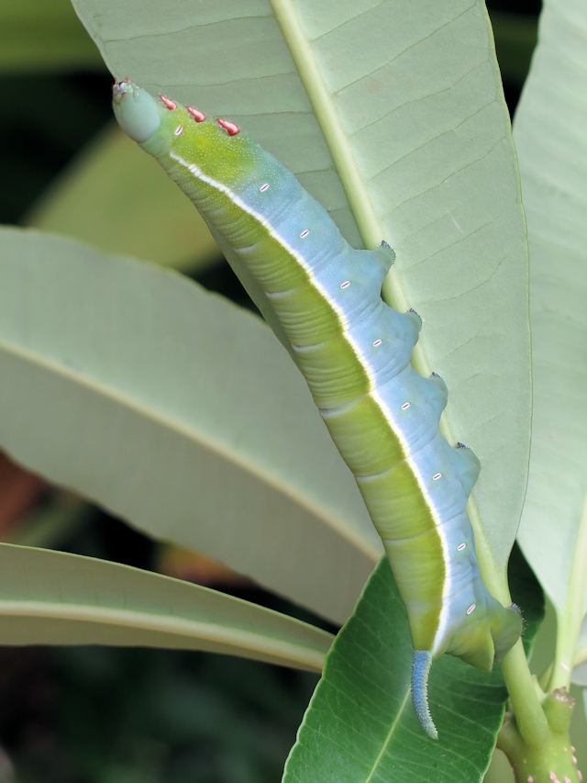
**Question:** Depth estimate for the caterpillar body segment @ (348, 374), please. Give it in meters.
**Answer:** Looks like 0.128 meters.

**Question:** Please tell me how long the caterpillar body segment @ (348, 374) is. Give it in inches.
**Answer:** 2.8 inches.

